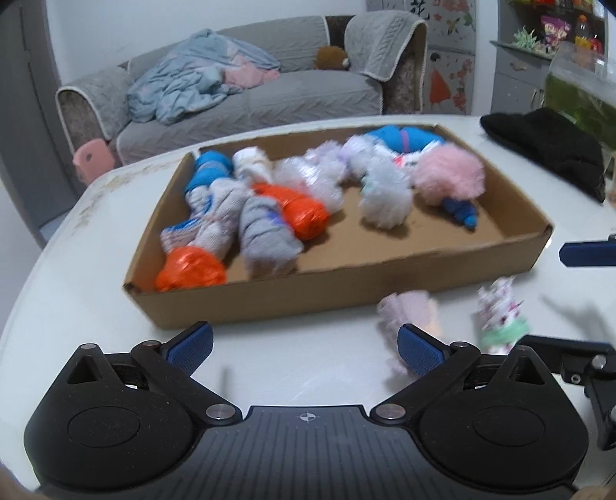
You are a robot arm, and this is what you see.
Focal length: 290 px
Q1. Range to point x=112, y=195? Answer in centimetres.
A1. 38.7 centimetres

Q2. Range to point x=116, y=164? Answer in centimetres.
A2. 99.5 centimetres

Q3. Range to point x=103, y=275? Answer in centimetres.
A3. 25.5 centimetres

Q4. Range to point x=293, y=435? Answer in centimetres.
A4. 5.0 centimetres

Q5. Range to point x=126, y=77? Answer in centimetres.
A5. 110.5 centimetres

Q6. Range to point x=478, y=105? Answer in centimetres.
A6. 132.6 centimetres

